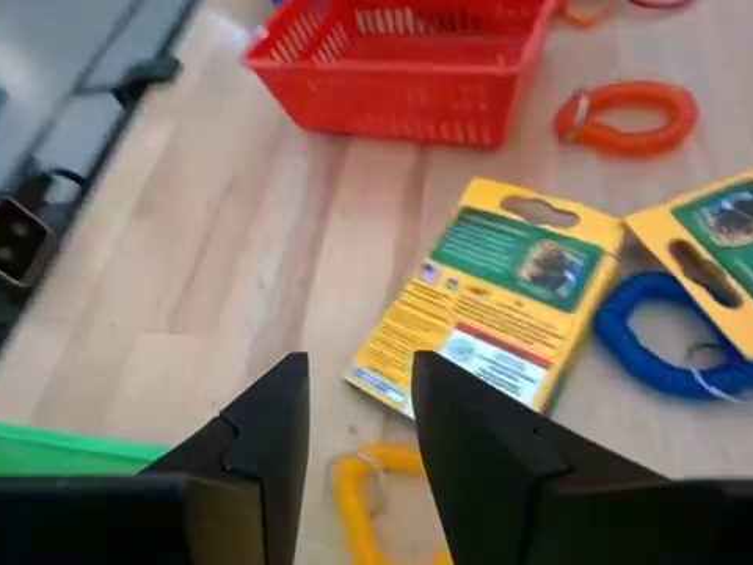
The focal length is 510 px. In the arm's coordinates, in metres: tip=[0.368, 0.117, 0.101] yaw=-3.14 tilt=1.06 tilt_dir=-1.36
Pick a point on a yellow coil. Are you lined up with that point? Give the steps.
Yellow coil: pixel (358, 481)
Spot straight below the gripper: (430, 497)
Gap right in the image ≈ -0.025 m
Gap up in the image ≈ 0.006 m
Image right, in the arm's axes = (cos(yaw), sin(yaw)) = (cos(-3.14), sin(-3.14)) = (-1.000, -0.002)
Image up, in the arm's axes = (-sin(yaw), cos(yaw)) = (0.002, -1.000)
Move = gap right × image right + gap up × image up = -0.025 × (-1.000, -0.002) + 0.006 × (0.002, -1.000) = (0.025, -0.006) m
Target = tip + move = (0.368, 0.117) + (0.025, -0.006) = (0.393, 0.111) m
Length of the move = √(0.025² + (-0.006)²) = 0.026 m
Lined up (within 0.02 m)? 0.026 ≥ 0.02, so no
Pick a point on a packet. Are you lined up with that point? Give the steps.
Packet: pixel (487, 314)
Spot straight below the gripper: (430, 497)
Gap right in the image ≈ 0.033 m
Gap up in the image ≈ 0.062 m
Image right, in the arm's axes = (cos(yaw), sin(yaw)) = (cos(-3.14), sin(-3.14)) = (-1.000, -0.002)
Image up, in the arm's axes = (-sin(yaw), cos(yaw)) = (0.002, -1.000)
Move = gap right × image right + gap up × image up = 0.033 × (-1.000, -0.002) + 0.062 × (0.002, -1.000) = (-0.033, -0.062) m
Target = tip + move = (0.368, 0.117) + (-0.033, -0.062) = (0.335, 0.055) m
Length of the move = √((-0.033)² + (-0.062)²) = 0.070 m
Lined up (within 0.02 m)? 0.070 ≥ 0.02, so no
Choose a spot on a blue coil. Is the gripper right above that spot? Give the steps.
Blue coil: pixel (669, 339)
Spot straight below the gripper: (430, 497)
Gap right in the image ≈ 0.094 m
Gap up in the image ≈ 0.046 m
Image right, in the arm's axes = (cos(yaw), sin(yaw)) = (cos(-3.14), sin(-3.14)) = (-1.000, -0.002)
Image up, in the arm's axes = (-sin(yaw), cos(yaw)) = (0.002, -1.000)
Move = gap right × image right + gap up × image up = 0.094 × (-1.000, -0.002) + 0.046 × (0.002, -1.000) = (-0.094, -0.046) m
Target = tip + move = (0.368, 0.117) + (-0.094, -0.046) = (0.274, 0.071) m
Length of the move = √((-0.094)² + (-0.046)²) = 0.105 m
Lined up (within 0.02 m)? 0.105 ≥ 0.02, so no
